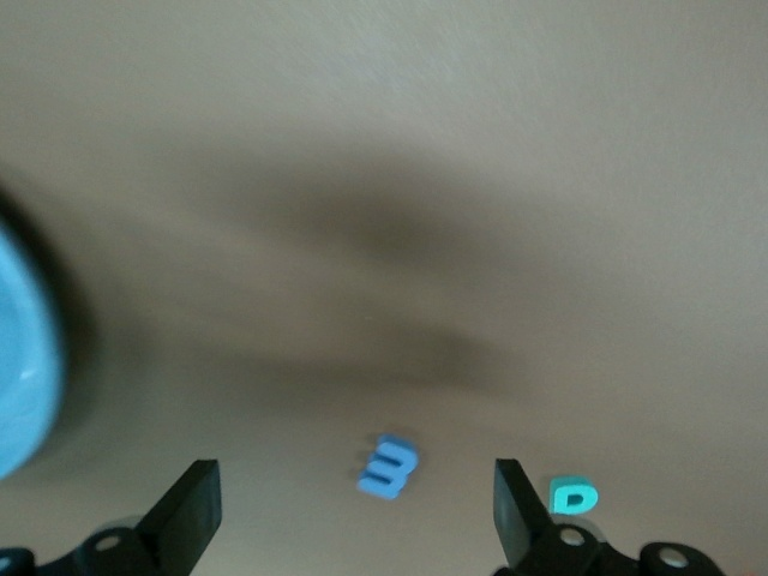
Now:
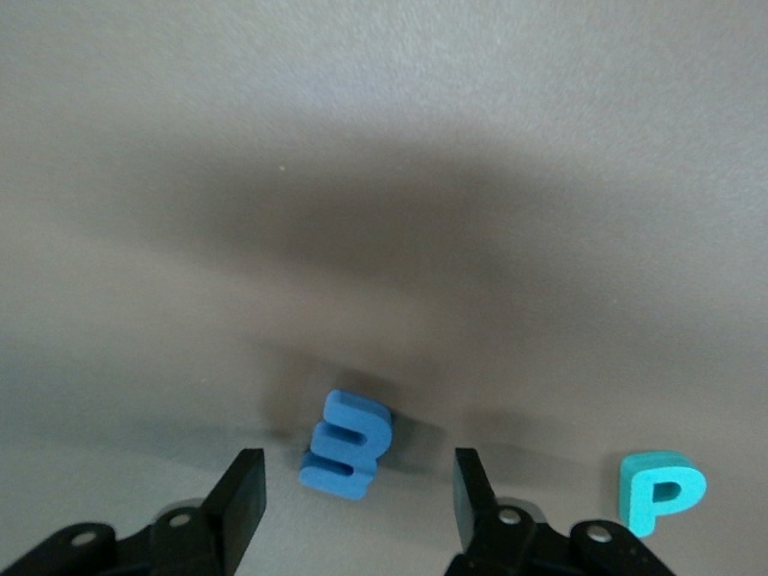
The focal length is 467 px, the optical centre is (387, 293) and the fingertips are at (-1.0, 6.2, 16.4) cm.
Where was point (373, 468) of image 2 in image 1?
[404, 480]
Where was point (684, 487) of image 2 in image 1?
[585, 498]
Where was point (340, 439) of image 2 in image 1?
[385, 463]
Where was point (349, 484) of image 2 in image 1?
[388, 489]
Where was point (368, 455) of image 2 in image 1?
[402, 473]
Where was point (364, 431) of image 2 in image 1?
[401, 459]
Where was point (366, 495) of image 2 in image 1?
[398, 496]
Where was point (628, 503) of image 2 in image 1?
[553, 507]
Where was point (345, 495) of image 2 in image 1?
[384, 496]
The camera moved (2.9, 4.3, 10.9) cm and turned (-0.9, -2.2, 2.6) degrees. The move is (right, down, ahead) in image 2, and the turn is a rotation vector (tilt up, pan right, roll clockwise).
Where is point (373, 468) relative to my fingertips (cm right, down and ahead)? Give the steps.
In image 1: (404, 480)
Lens distortion: small
Corrected for the turn = (404, 480) rotated by (0.9, 2.2, -2.6) degrees = (430, 471)
Disparity in x = 430 − 373 = 57 px
Pixels from centre = 430 − 387 = 43 px
Depth = (focal length × move right − pixels from centre × move ahead) ÷ disparity = (467 × 2.9 − 43 × 10.9) ÷ 57 = (1354.3 − 468.7) ÷ 57 = 885.6 ÷ 57 = 15.5 cm
Right of the camera = (x − centre x) × depth ÷ focal length = (373 − 387) × 15.5 ÷ 467 = -0.5 cm
Down from the camera = (y − centre y) × depth ÷ focal length = (468 − 293) × 15.5 ÷ 467 = 5.8 cm
Offset = (right, down, depth) − fingertips = (-0.5, 5.8, 15.5) − (-1.0, 6.2, 16.4) = (0.5, -0.4, -0.9) cm
If I closed now, would that point be between the fingertips? yes
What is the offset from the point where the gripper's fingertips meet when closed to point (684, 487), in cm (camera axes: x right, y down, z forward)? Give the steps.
In image 1: (585, 498)
Lens distortion: small
Corrected for the turn = (585, 498) rotated by (0.9, 2.2, -2.6) degrees = (614, 483)
Disparity in x = 614 − 684 = -70 px
Pixels from centre = 614 − 387 = 227 px
Depth = (focal length × move right − pixels from centre × move ahead) ÷ disparity = (467 × 2.9 − 227 × 10.9) ÷ (-70) = (1354.3 − 2474.3) ÷ (-70) = -1120 ÷ (-70) = 16.0 cm
Right of the camera ≈ 10.3 cm
Down from the camera ≈ 6.8 cm
Offset = (right, down, depth) − fingertips = (10.3, 6.8, 16.0) − (-1.0, 6.2, 16.4) = (11.3, 0.6, -0.4) cm
If I closed now, would that point be between the fingertips? no
